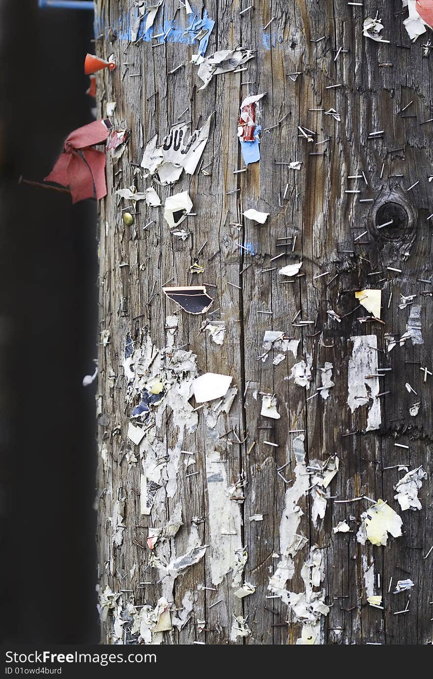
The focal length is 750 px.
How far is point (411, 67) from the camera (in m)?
0.55
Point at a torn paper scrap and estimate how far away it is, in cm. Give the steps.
Location: (291, 523)
Edges: (282, 599), (303, 435)
Apparent size = √((303 - 282)² + (599 - 435)²) = 165 px
Physical size ≈ 11.9 cm
Depth = focal length × physical size / apparent size = 750 × 11.9 / 165 = 54.1 cm
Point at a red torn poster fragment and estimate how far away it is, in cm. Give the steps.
Location: (82, 162)
Edges: (73, 202), (95, 120)
Apparent size = √((95 - 73)² + (202 - 120)²) = 85 px
Physical size ≈ 7.2 cm
Depth = focal length × physical size / apparent size = 750 × 7.2 / 85 = 63.5 cm
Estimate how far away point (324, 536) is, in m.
0.54
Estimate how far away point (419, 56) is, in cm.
55.1
